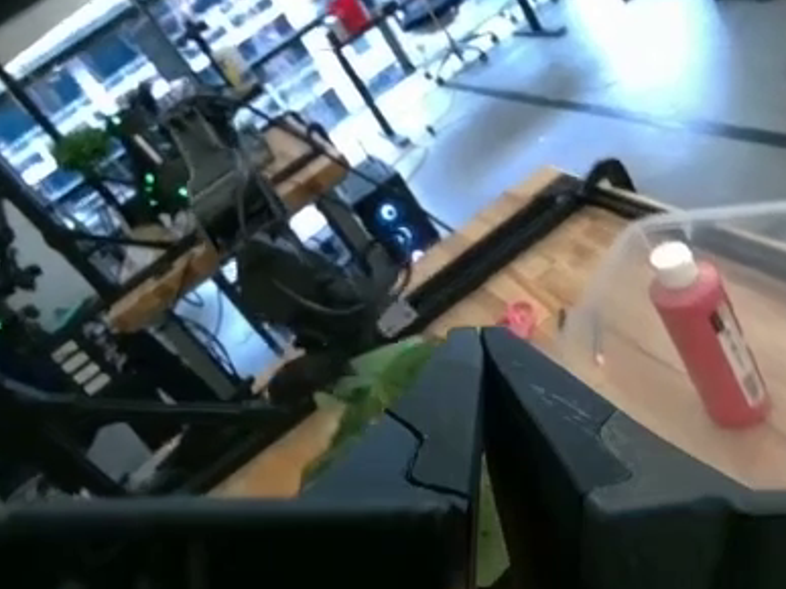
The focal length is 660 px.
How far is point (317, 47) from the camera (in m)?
4.767
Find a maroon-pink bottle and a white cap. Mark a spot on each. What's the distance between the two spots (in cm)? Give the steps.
Maroon-pink bottle: at (689, 297), depth ≈ 45.6 cm
White cap: at (671, 260), depth ≈ 45.5 cm
Offset in the image plane ≈ 2.9 cm
Depth offset = 45.6 - 45.5 = 0.1 cm
Distance = √(offset in the image plane² + depth offset²) = √(2.9² + 0.1²) = 2.9 cm
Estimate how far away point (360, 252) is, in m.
2.132
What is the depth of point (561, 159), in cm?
315.4
